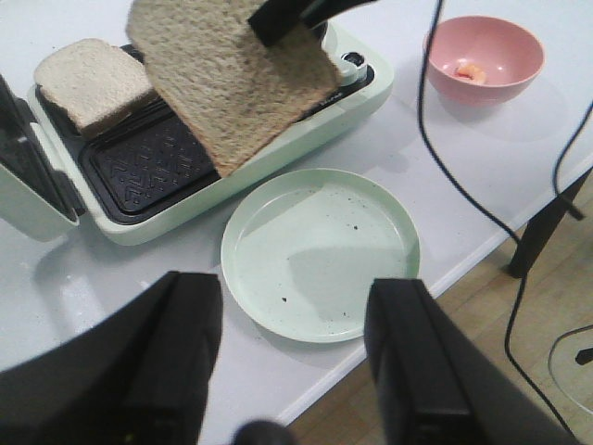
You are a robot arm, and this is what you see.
Q1. Judging from the image, how far is pixel (111, 408) from pixel (530, 252)? In centimetres, please.
A1. 118.3 cm

Q2. How much farther away does pixel (510, 277) sit than pixel (30, 355)? In centimetres, please.
A2. 80.0 cm

Q3. I need to know which is nearer the camera, pixel (530, 252) or pixel (224, 274).
A3. pixel (224, 274)

Q4. Between pixel (108, 34) and pixel (259, 427), which is at greater depth?
A4. pixel (108, 34)

Q5. Give the depth of pixel (111, 408) relative to the camera. In centimetres, please.
A5. 7.3 cm

Q6. I'm wondering how far pixel (259, 427) is from pixel (510, 277). In centimetres, please.
A6. 102.5 cm

